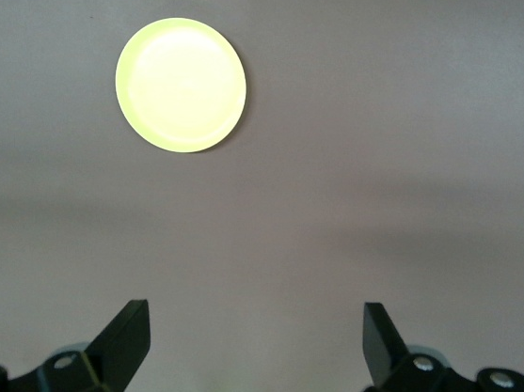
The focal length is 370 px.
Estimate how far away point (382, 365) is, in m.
0.120
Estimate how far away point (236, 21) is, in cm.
50.7
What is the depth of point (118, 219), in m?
0.578
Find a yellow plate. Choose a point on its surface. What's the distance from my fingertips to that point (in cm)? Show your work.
Where the fingertips would meet: at (260, 311), depth ≈ 16.4 cm
Yellow plate: at (181, 84), depth ≈ 52.5 cm
Forward = object depth − fingertip depth = 52.5 − 16.4 = 36.1 cm
Right of the fingertips ≈ -13.9 cm
Down from the fingertips ≈ -19.7 cm
Total distance = √(forward² + right² + down²) = √(36.1² + (-13.9)² + (-19.7)²) = 43.4 cm
